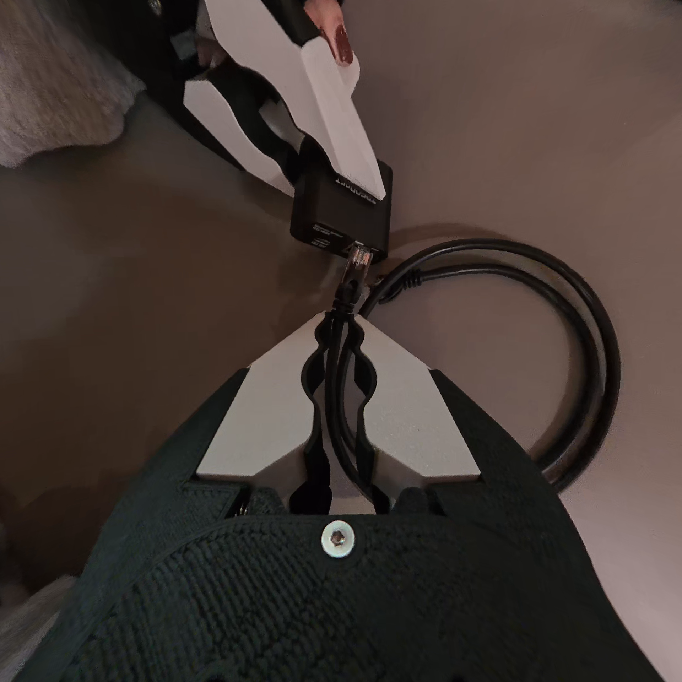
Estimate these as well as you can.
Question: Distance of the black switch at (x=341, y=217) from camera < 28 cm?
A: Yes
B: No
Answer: A

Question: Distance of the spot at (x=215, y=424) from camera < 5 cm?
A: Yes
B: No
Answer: B

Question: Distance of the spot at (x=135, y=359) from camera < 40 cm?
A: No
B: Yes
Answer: B

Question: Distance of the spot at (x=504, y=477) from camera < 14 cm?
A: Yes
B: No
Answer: A

